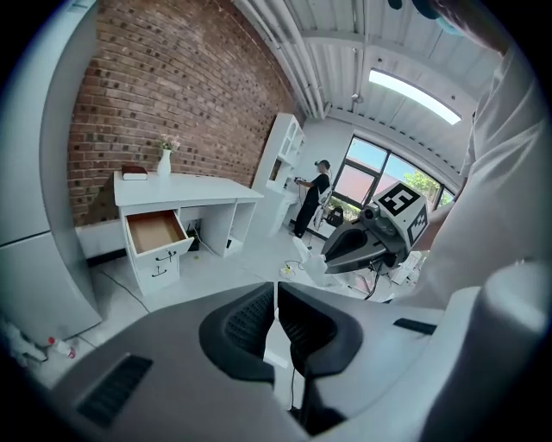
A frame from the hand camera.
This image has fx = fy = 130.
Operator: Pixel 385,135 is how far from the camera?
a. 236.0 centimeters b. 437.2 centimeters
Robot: a
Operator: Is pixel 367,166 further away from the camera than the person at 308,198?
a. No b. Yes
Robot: b
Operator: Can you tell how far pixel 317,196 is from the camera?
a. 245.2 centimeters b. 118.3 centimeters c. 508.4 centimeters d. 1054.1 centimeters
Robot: a
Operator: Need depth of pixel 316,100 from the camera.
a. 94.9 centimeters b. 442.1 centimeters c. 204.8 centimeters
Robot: c
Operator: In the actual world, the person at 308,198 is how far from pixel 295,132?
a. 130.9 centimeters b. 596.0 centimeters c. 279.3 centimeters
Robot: a
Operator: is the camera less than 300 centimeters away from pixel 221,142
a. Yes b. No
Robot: a
